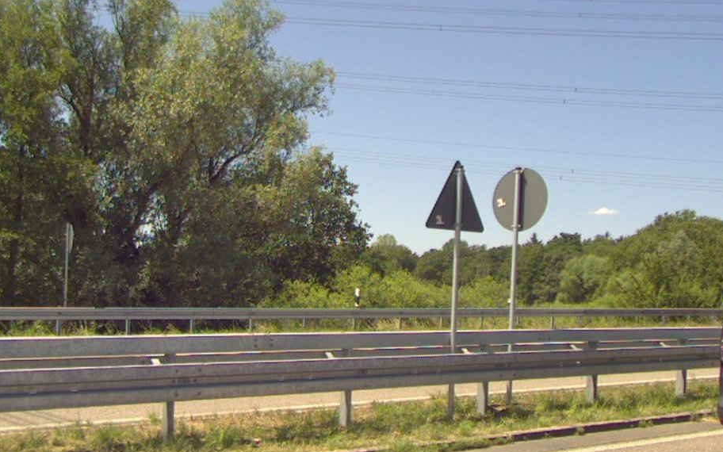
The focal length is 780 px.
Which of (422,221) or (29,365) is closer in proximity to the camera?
(29,365)

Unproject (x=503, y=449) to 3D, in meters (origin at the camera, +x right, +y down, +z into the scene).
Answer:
(1.30, 1.99, 7.43)

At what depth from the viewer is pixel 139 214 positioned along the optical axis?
30.6 metres

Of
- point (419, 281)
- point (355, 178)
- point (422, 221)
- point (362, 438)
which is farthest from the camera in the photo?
point (355, 178)

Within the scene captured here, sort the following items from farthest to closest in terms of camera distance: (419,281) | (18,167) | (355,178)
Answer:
1. (355,178)
2. (419,281)
3. (18,167)

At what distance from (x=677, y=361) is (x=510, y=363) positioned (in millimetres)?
2695

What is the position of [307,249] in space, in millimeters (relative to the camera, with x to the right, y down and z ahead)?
(-4010, 1634, 57979)

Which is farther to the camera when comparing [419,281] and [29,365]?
[419,281]

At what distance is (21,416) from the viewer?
303 inches

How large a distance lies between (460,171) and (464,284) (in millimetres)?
41053

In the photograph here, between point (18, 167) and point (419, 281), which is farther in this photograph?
point (419, 281)

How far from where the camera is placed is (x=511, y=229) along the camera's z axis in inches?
391

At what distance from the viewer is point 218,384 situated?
6636 millimetres

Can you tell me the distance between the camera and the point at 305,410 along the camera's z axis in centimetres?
810

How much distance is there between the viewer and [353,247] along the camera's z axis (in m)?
59.7

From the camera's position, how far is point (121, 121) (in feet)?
96.9

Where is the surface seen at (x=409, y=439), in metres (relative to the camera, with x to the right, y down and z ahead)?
(0.42, 1.84, 7.05)

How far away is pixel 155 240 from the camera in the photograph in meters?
32.1

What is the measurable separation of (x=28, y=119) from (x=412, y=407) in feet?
75.2

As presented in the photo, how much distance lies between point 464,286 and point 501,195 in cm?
3985

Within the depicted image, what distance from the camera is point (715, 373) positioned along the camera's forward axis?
6237 millimetres

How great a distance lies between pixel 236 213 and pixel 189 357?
2691 cm

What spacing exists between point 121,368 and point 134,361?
12cm
